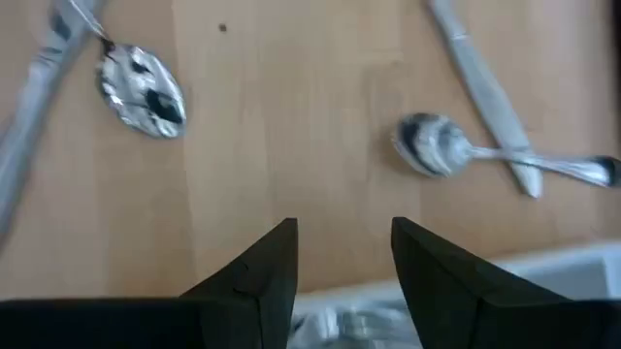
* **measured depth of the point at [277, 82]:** 19cm
